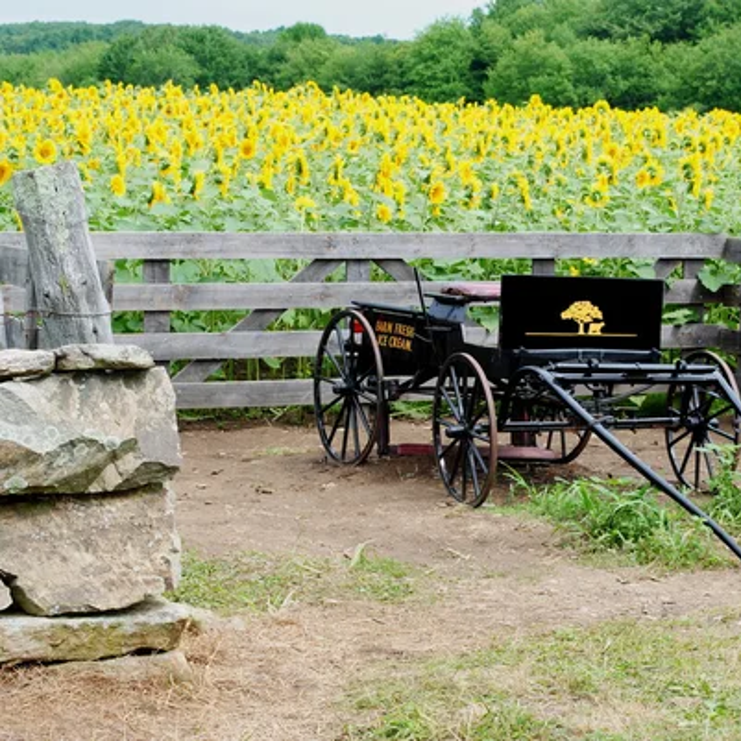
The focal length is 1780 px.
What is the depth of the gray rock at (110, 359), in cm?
509.4
